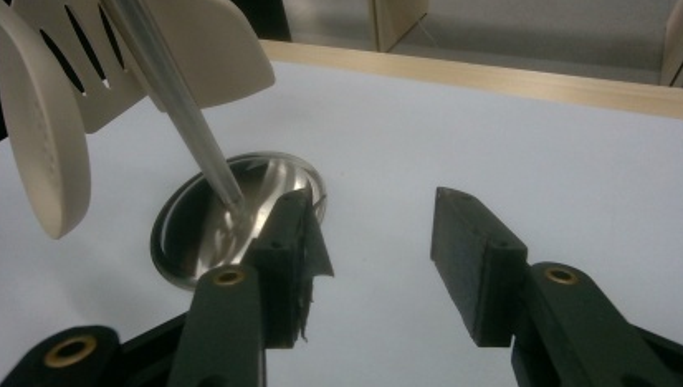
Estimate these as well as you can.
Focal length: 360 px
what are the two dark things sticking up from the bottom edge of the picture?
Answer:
they're the fingers of a gripper.
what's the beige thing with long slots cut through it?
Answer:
it's a slotted spatula, or turner.
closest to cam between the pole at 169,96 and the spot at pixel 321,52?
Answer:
The pole at 169,96.
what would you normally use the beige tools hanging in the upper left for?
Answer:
they're for cooking, like stirring, flipping or serving food.
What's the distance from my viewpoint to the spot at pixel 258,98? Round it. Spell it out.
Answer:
Forty-three centimetres.
